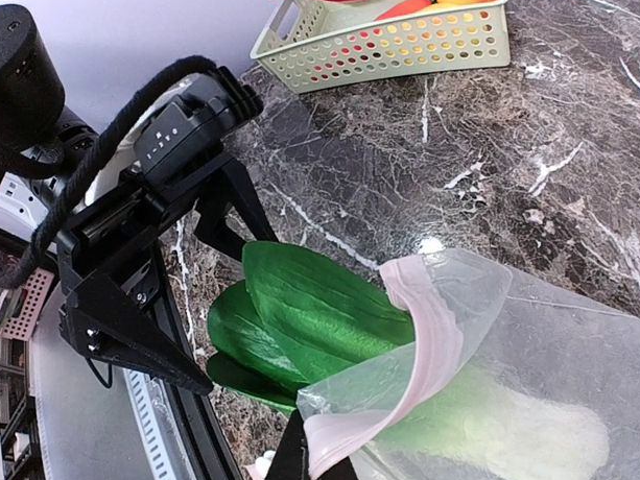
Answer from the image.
what is distance between the spot at pixel 352,201 and the spot at pixel 471,368
a) 180 mm
b) 99 mm
c) 54 mm
a

How much extra distance from the camera does the spot at pixel 607,101 have compared with the spot at pixel 109,147?
a) 41 mm
b) 250 mm
c) 75 mm
d) 137 mm
d

From where this photo was taken, how far away is the spot at pixel 440,242?
a) 131 mm
b) 271 mm
c) 63 mm
d) 561 mm
b

How far does the spot at pixel 235,103 lie from the point of view of this shot?
a) 68 mm
b) 117 mm
b

How far off is the spot at pixel 471,368 from whoever took this picture?
a) 154 mm
b) 219 mm
b

Is the distance from the camera to the spot at pixel 352,201 smaller than the distance from the camera to the spot at pixel 432,455?
a) No
b) Yes
a

What's the length of the vector from the spot at pixel 440,242 to the spot at pixel 109,147?
a) 110 mm
b) 239 mm
b

